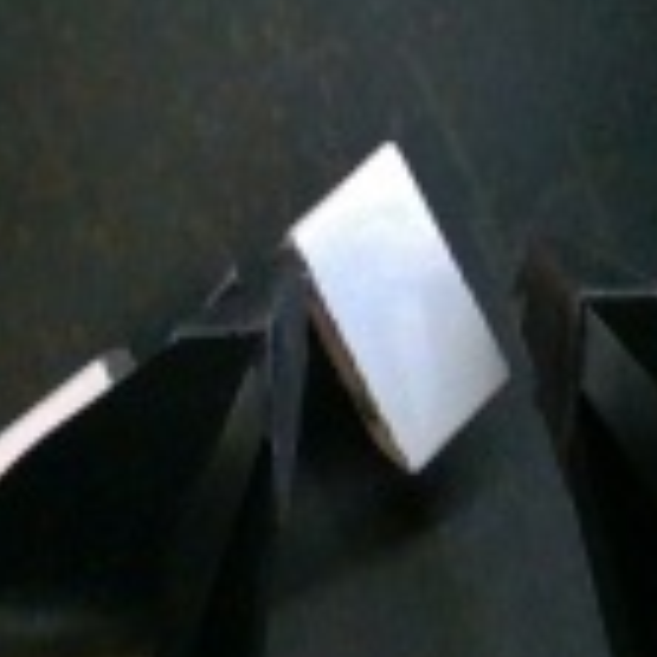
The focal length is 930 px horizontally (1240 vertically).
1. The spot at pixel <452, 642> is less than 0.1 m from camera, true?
No
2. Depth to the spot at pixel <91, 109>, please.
0.181 m
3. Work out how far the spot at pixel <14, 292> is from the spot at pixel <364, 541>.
0.075 m
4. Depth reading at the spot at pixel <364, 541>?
0.182 m
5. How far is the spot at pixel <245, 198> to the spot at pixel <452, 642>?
0.075 m
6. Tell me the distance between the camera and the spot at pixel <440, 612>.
0.183 m
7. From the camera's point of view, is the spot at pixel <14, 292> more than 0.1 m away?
Yes
